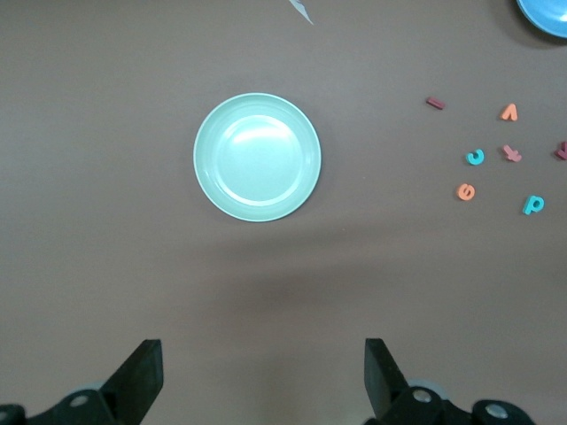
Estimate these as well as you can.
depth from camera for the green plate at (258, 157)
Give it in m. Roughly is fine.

Close to 0.55 meters.

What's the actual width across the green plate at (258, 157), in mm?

I'd estimate 201 millimeters.

